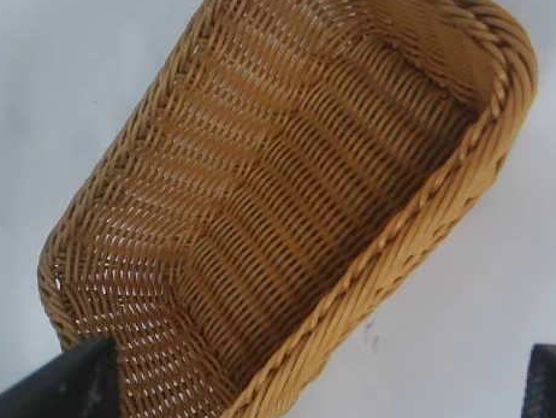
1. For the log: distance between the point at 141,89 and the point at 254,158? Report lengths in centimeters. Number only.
14.2
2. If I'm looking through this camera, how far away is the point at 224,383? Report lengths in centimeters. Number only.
36.4
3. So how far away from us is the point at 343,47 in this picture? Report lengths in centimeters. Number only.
36.4
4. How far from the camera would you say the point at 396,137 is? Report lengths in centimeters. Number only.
33.5
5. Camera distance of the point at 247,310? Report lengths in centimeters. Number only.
37.2
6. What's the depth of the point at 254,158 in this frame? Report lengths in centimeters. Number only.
38.8
